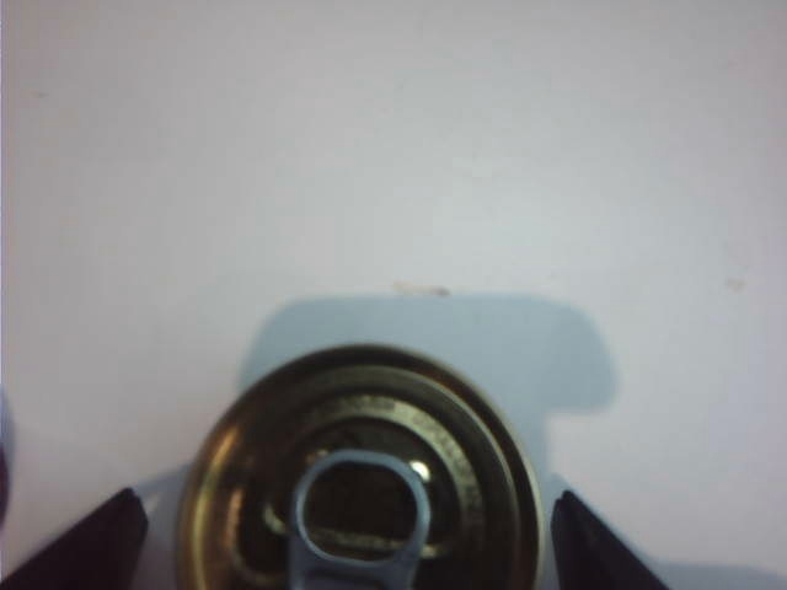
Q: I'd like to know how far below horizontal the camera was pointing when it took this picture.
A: ~68 deg.
